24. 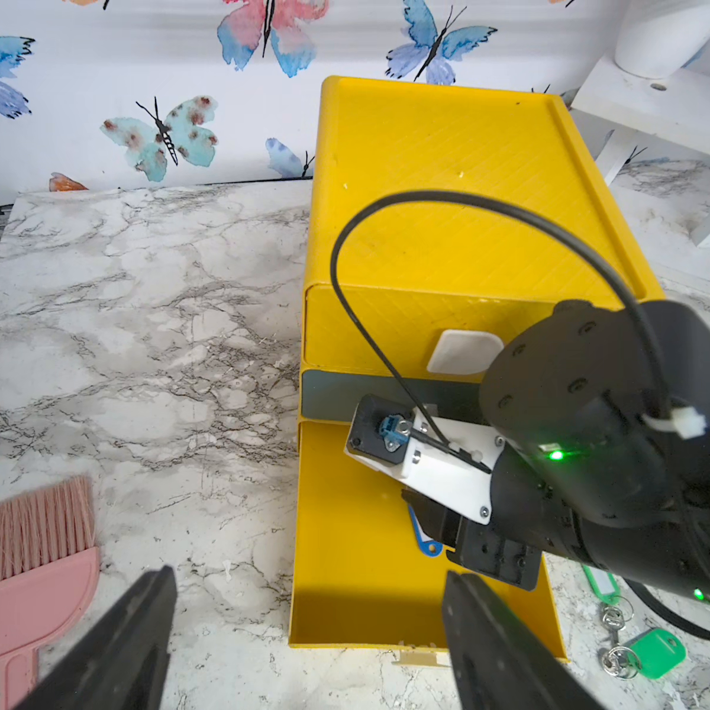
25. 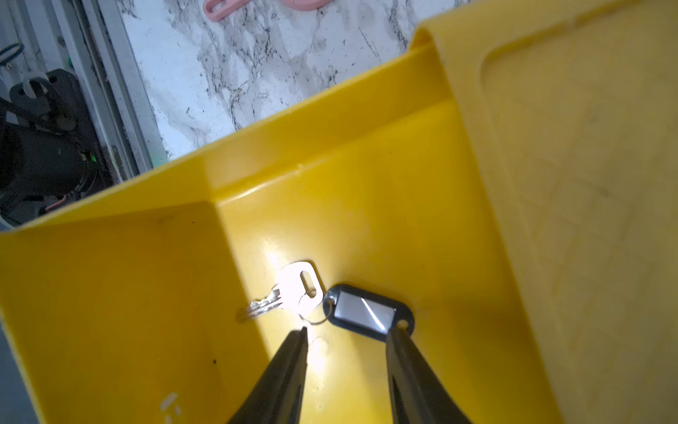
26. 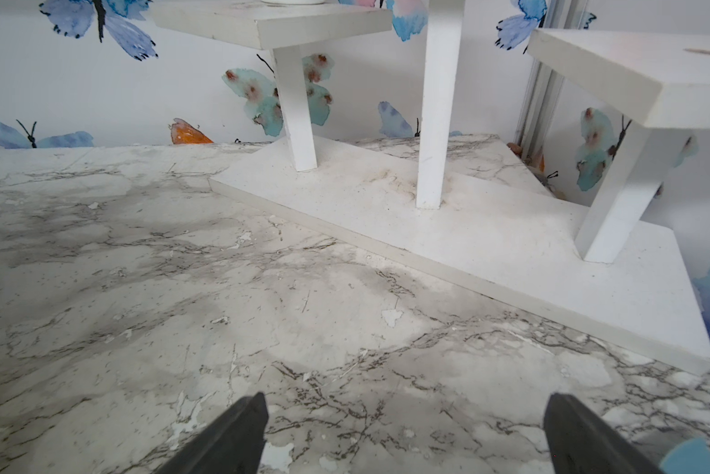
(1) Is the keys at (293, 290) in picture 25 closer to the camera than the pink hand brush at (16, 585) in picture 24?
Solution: Yes.
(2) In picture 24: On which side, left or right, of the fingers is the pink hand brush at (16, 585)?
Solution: Left.
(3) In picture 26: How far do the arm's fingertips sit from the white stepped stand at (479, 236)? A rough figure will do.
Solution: Around 8 in.
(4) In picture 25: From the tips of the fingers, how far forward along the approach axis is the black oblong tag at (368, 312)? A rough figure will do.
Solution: Around 1 in.
